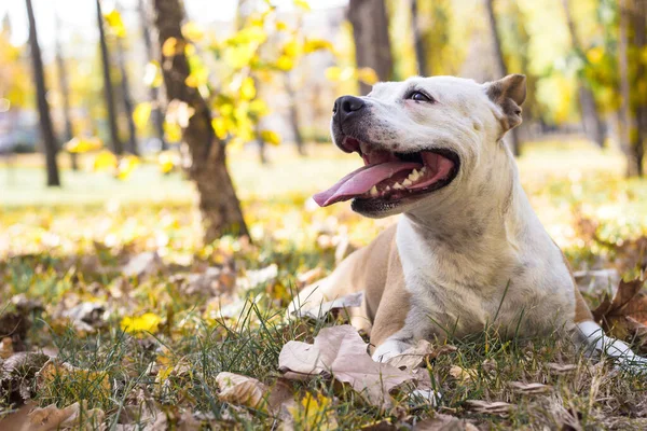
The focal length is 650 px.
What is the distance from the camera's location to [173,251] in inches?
241

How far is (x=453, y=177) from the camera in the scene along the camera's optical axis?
9.05 ft

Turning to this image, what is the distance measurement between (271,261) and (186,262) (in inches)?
32.2

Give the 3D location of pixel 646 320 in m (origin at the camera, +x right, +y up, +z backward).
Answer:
(1.50, -0.49, -3.03)

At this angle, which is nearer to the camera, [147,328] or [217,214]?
[147,328]

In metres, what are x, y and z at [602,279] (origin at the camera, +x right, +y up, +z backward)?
(1.65, -0.38, -3.88)

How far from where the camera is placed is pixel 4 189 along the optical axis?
21297mm

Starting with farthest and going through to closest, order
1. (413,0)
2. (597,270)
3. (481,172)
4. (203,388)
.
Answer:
(413,0)
(597,270)
(481,172)
(203,388)

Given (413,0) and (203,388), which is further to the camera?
(413,0)

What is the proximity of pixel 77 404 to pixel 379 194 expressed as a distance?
138 centimetres

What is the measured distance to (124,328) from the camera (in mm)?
3154

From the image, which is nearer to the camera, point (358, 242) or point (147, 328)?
point (147, 328)

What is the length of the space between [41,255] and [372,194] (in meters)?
4.30

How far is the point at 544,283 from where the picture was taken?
289 centimetres

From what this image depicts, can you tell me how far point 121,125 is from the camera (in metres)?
48.8

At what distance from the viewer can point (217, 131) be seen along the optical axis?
594 centimetres

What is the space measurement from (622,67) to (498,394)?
1022 centimetres

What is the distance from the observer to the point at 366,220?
7.36 metres

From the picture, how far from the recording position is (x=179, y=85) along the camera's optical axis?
19.9 feet

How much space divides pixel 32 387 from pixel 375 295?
5.57 feet

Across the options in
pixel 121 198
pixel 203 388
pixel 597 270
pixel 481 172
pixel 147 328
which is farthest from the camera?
pixel 121 198

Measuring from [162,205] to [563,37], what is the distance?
2209 cm

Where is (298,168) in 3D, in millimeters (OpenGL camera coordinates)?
(-896, 1658, -23125)
